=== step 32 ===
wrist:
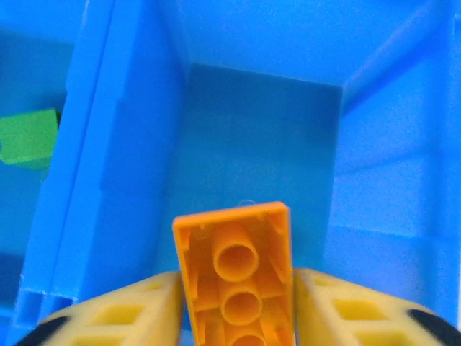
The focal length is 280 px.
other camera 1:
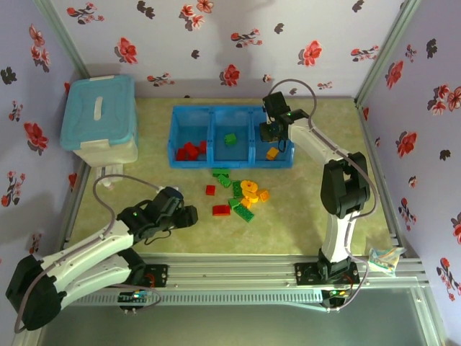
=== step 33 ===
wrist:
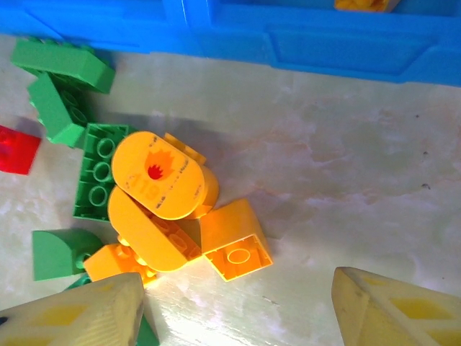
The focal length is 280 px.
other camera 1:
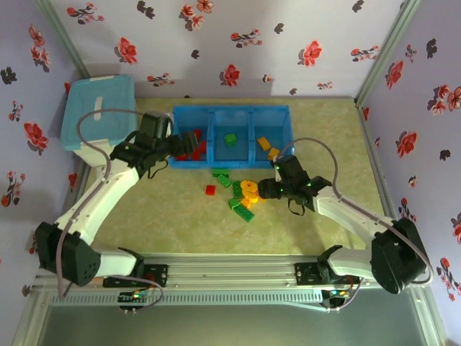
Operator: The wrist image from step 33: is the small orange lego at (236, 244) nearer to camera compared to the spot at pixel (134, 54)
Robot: yes
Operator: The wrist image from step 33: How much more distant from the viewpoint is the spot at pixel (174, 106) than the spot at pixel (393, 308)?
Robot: 5.4 inches
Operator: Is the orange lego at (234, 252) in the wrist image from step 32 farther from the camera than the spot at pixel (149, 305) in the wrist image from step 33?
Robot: no
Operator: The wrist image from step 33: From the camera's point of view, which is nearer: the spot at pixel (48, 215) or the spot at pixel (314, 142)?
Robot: the spot at pixel (314, 142)
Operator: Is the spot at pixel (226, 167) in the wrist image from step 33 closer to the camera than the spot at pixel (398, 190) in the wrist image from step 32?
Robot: no
